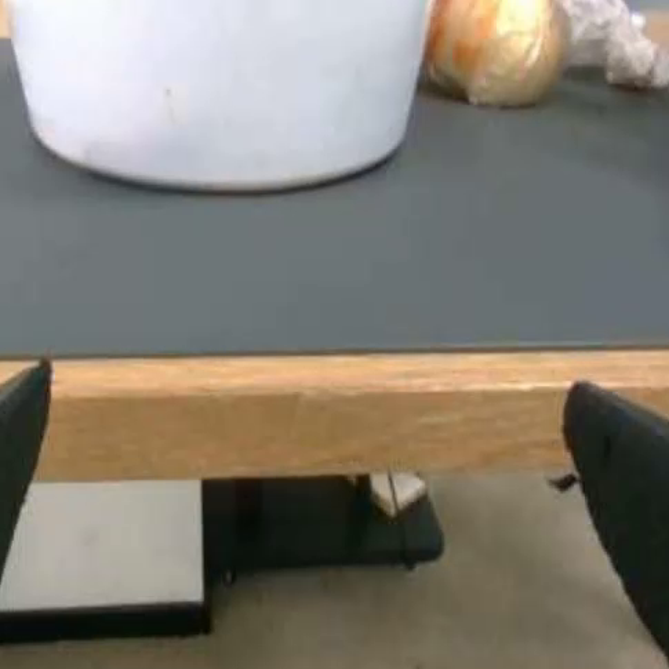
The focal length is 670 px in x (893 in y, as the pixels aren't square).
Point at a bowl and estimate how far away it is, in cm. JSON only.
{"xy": [211, 46], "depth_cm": 23.7}
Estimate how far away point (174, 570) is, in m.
1.146
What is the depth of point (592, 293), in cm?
21.9
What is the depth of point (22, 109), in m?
0.354
